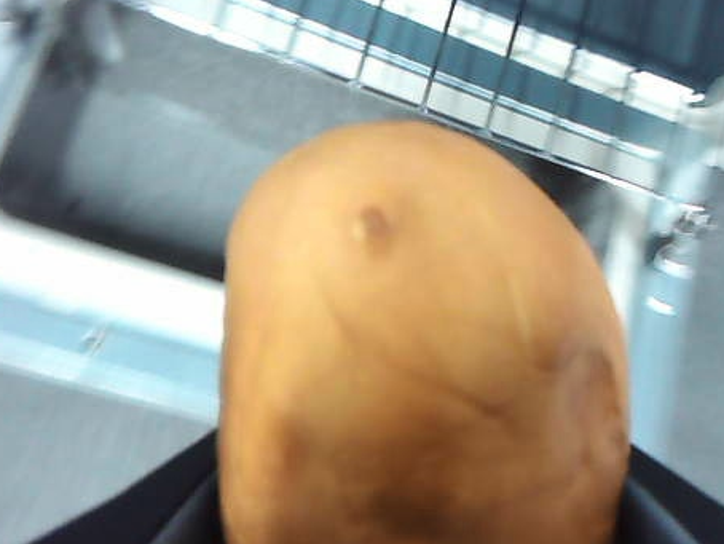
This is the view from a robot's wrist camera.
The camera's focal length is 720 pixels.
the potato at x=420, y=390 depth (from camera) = 7.8 centimetres.
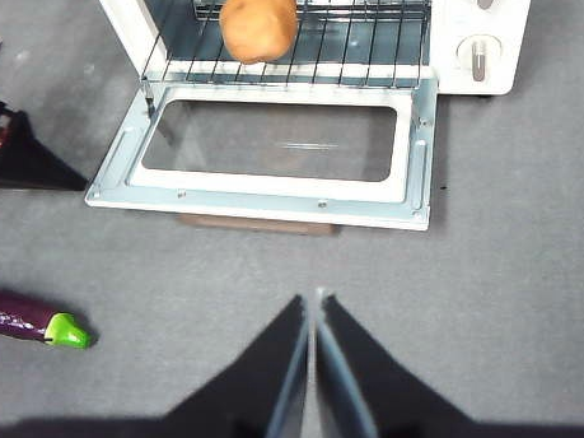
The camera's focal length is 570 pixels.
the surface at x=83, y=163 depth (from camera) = 58.1 centimetres.
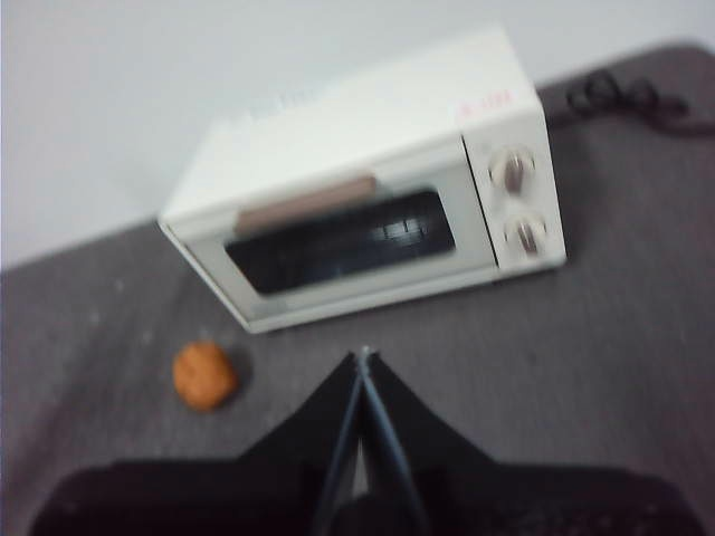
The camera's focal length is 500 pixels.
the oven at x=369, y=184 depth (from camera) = 42.3 centimetres.
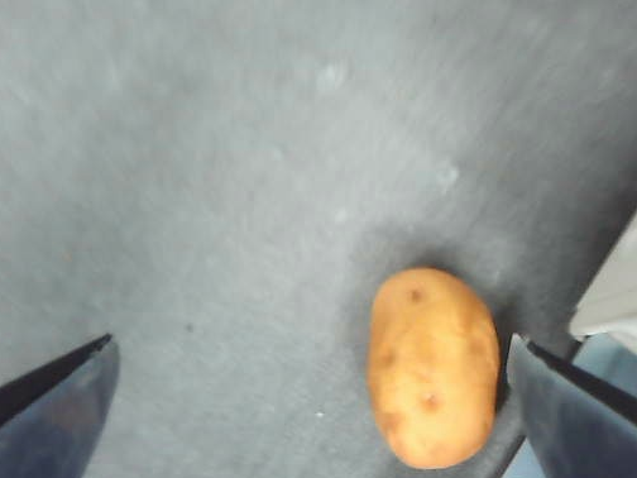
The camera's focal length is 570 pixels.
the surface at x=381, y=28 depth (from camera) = 35.4 centimetres.
